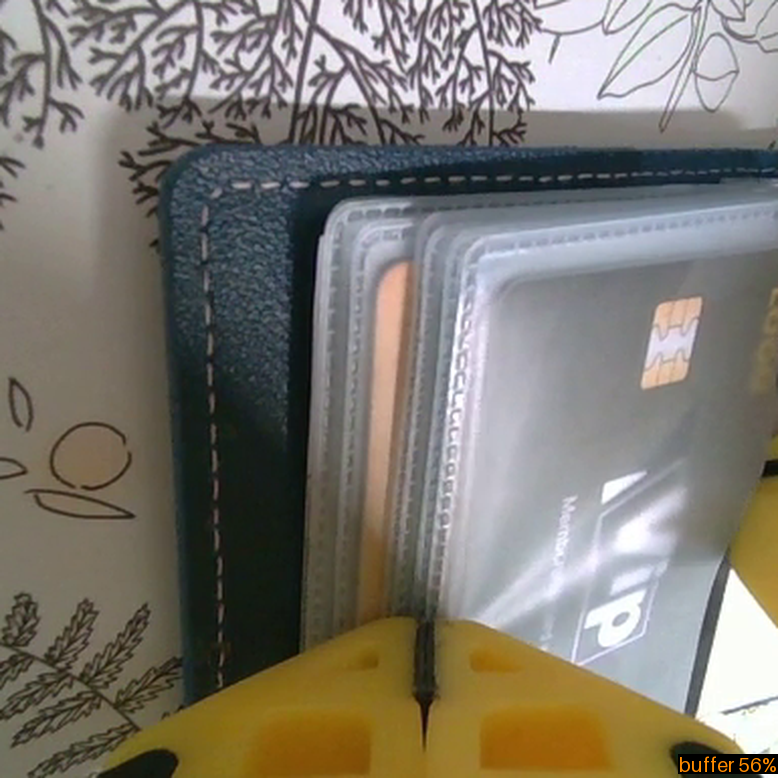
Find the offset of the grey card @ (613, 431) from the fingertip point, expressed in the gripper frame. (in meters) Right 0.024 metres; up 0.022 metres; forward 0.015 metres.
